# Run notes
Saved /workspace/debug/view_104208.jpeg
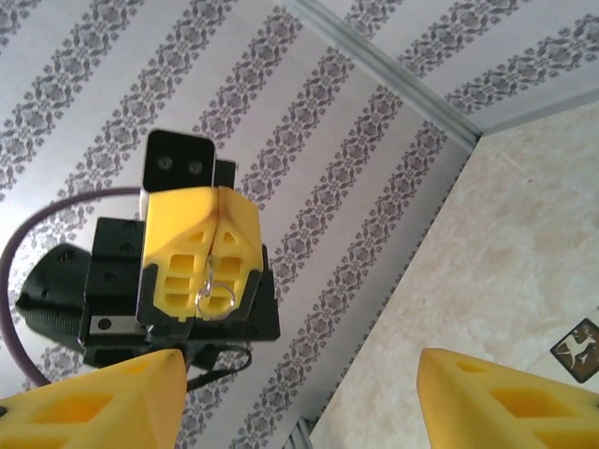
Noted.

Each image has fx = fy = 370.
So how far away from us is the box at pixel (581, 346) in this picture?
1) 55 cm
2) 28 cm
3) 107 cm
2

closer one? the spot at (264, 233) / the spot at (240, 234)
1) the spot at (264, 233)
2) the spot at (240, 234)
2

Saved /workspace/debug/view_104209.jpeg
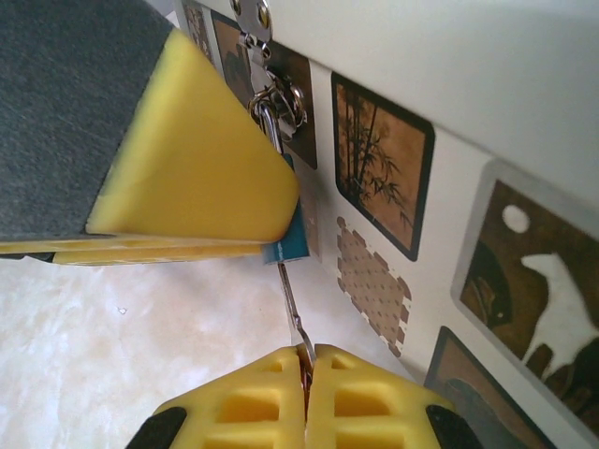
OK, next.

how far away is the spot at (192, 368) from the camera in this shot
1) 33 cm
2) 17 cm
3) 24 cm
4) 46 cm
2

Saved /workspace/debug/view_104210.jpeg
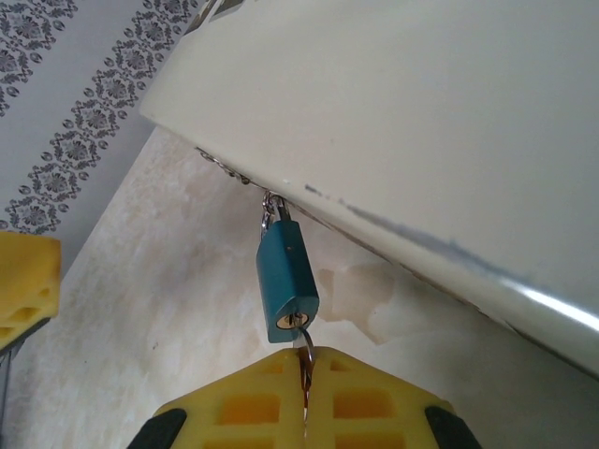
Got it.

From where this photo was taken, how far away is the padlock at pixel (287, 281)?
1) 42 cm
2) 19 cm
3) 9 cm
3

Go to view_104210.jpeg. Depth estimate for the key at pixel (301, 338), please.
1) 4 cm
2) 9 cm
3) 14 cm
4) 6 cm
2

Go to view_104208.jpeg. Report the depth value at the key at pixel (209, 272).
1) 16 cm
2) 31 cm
1

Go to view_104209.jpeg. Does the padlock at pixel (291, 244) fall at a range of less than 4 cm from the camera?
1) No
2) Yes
1

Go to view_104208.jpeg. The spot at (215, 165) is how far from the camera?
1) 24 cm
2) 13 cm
1

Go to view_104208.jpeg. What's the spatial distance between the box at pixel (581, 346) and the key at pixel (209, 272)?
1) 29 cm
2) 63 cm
1

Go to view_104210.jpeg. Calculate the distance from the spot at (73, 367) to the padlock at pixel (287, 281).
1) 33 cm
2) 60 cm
1

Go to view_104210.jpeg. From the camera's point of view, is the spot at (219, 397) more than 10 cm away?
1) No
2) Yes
1

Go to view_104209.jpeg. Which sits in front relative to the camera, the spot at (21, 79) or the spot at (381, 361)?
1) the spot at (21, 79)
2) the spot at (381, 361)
1

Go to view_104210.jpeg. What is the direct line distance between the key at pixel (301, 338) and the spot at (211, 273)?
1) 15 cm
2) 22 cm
1

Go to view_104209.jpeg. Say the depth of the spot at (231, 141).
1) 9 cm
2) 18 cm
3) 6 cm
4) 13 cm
3

